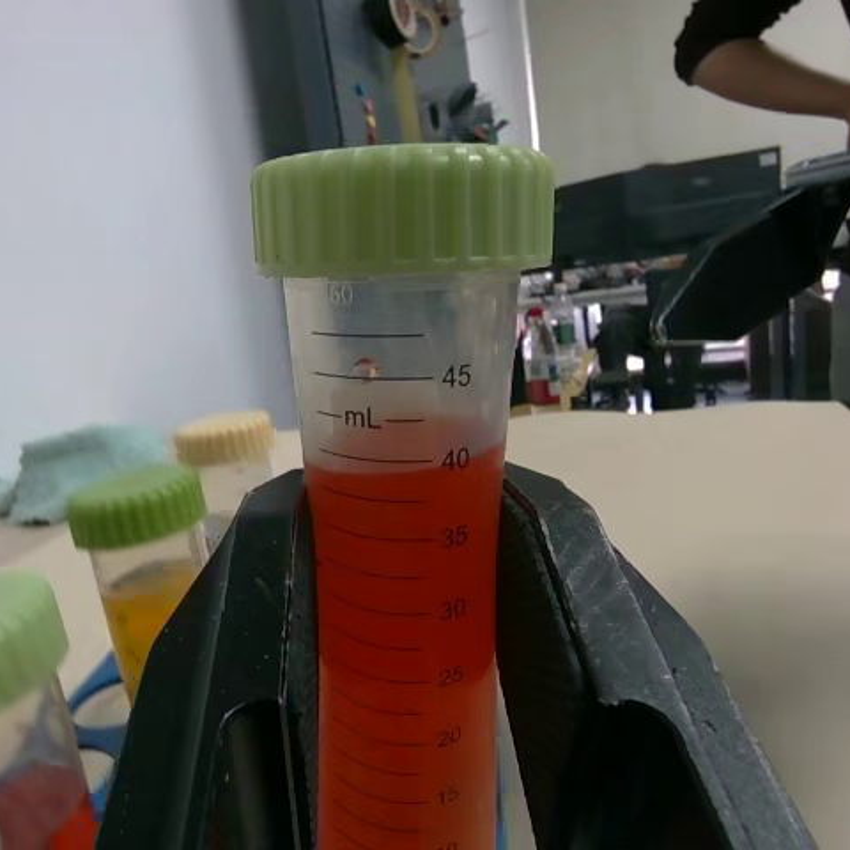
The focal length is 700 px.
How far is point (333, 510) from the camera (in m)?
0.082
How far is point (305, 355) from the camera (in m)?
0.080
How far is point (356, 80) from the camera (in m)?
1.252
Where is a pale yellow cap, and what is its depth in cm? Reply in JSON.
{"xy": [229, 438], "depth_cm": 23.2}
